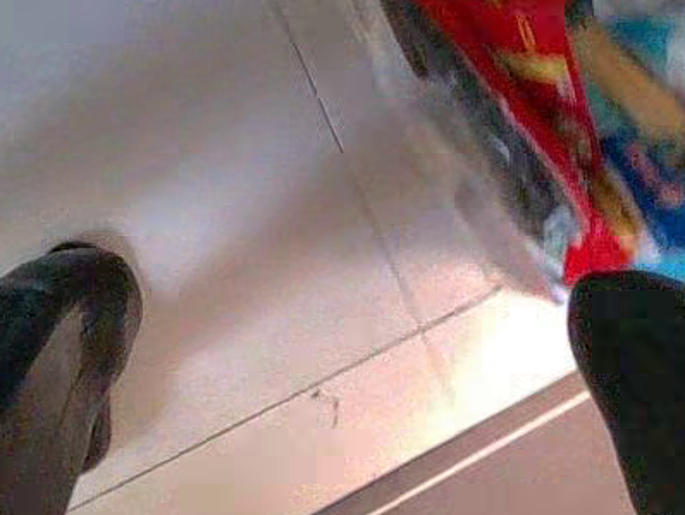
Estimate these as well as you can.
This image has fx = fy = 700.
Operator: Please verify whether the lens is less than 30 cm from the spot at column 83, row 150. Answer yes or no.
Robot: No
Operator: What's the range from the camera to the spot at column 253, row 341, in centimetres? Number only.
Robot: 64.3
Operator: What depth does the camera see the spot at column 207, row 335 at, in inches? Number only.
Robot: 24.8
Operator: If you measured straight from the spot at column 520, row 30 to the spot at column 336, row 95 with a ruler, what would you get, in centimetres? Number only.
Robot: 24.5
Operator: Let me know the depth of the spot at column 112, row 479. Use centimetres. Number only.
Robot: 63.1
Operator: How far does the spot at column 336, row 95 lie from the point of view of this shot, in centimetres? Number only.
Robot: 60.9
